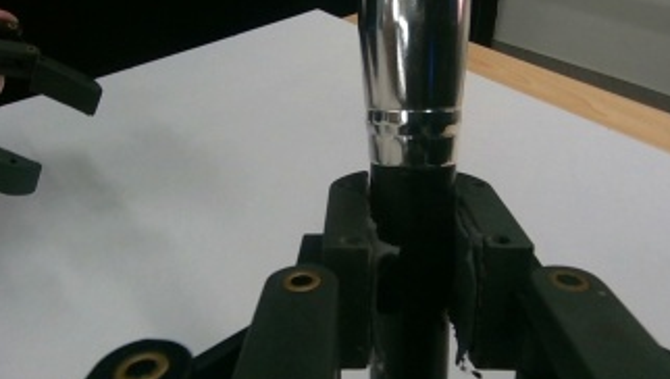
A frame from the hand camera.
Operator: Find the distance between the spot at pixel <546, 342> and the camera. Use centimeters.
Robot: 6.3 centimeters.
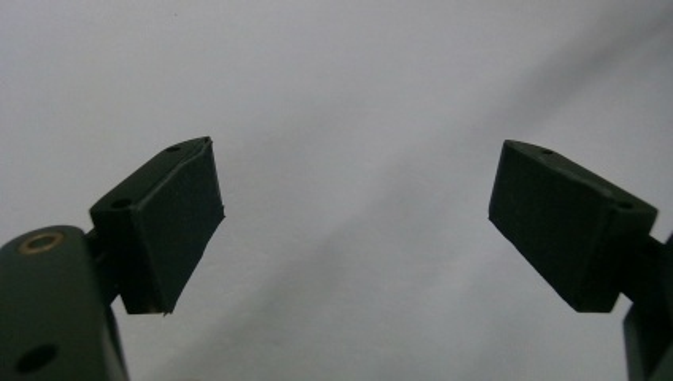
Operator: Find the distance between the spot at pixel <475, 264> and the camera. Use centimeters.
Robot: 15.1 centimeters.
